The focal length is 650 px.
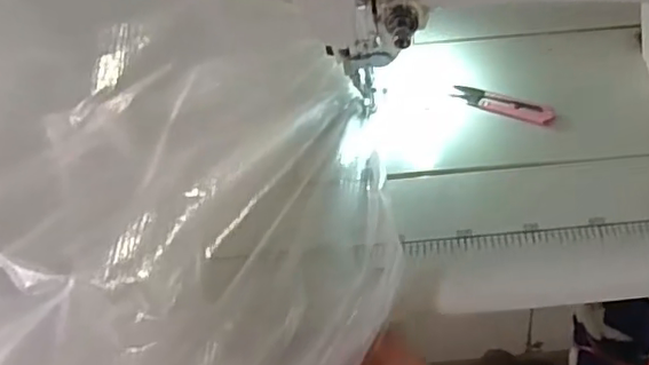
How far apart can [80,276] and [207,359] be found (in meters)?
0.096

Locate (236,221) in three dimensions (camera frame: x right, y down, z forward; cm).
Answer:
(-6.2, 2.8, 51.4)

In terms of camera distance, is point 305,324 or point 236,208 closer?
point 305,324

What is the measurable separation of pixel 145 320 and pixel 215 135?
5.96 inches

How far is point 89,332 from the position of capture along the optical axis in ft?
1.480

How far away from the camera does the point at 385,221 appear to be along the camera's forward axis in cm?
48.1

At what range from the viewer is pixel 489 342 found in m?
1.079

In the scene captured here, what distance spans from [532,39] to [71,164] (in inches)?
15.55

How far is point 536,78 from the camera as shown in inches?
22.11

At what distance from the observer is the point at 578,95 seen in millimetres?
538

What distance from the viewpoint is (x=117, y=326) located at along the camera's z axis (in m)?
0.455

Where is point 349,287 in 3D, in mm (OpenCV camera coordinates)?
(20, 73, 462)

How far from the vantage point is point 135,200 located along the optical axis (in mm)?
489

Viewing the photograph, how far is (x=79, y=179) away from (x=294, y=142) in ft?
0.525

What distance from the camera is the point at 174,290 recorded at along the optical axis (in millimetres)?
468

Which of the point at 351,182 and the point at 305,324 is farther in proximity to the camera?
the point at 351,182

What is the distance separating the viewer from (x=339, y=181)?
0.528m

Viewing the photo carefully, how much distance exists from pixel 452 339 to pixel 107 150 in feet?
2.500

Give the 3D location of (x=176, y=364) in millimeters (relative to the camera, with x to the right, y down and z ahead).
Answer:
(-90, 115, 447)

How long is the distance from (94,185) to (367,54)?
0.724 feet
